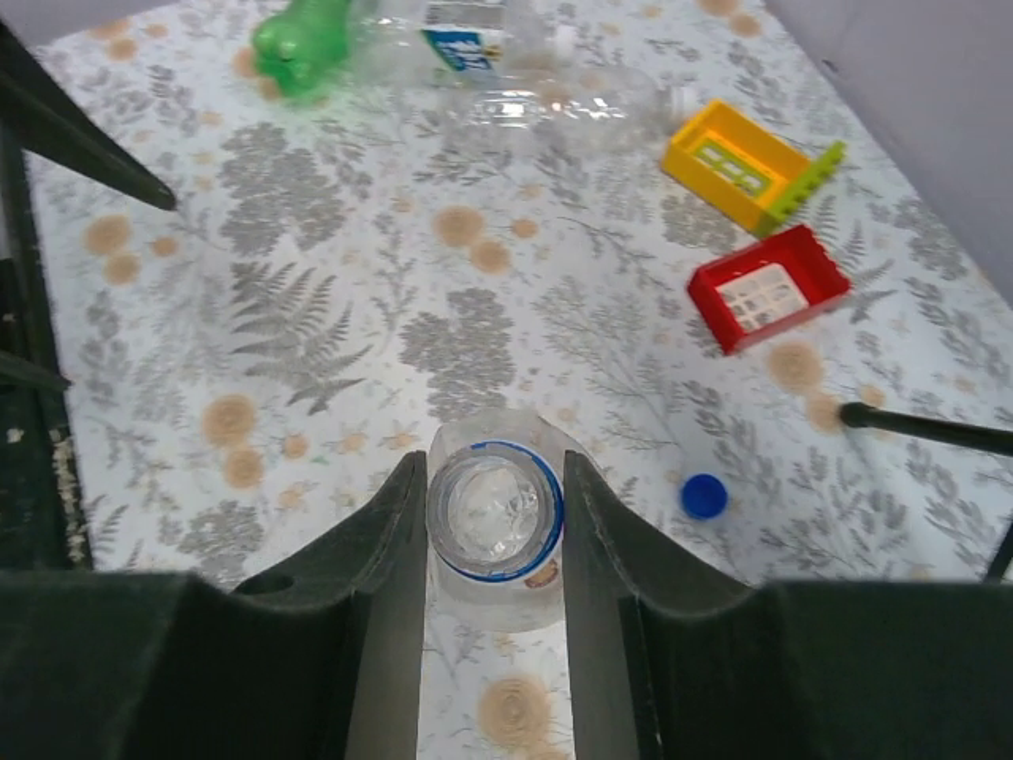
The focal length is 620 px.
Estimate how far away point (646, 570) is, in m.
0.08
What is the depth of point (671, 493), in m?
0.43
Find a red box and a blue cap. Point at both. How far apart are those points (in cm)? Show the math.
Red box: at (765, 288), depth ≈ 48.6 cm
Blue cap: at (705, 494), depth ≈ 42.5 cm
Offset in the image plane ≈ 16.5 cm
Depth offset = 48.6 - 42.5 = 6.1 cm
Distance = √(offset in the image plane² + depth offset²) = √(16.5² + 6.1²) = 17.6 cm
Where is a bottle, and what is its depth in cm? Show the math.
Pixel: (607, 110)
Edges: (446, 121), (698, 103)
Size in the image = √((698 - 446)² + (121 - 103)²) = 253 px
Actual size ≈ 21.9 cm
Depth = focal length × actual size / size in the image = 620 × 21.9 / 253 = 53.7 cm
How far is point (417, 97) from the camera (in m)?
0.57
